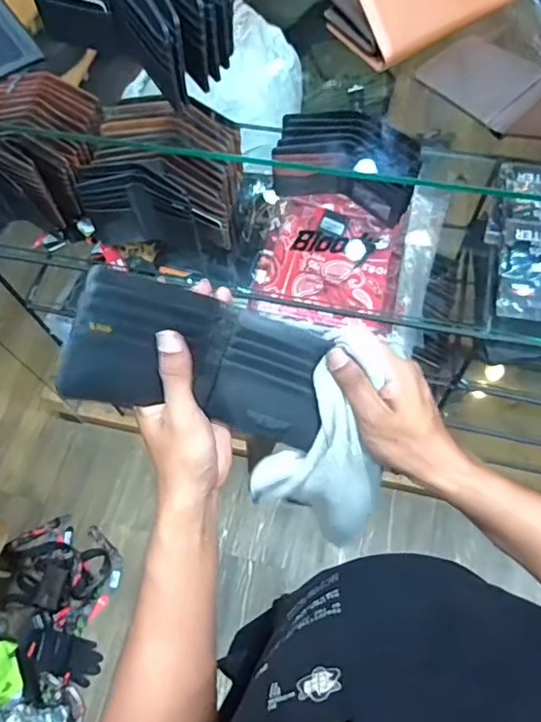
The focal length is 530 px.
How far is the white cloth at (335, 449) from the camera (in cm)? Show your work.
Endpoints: (357, 325), (254, 503)
Physical size ≈ 17.4 cm
Apparent size = sqrt((357 - 254)^2 + (503 - 325)^2) = 206 px
Depth = focal length * physical size / apparent size = 530 * 17.4 / 206 = 44.8 cm
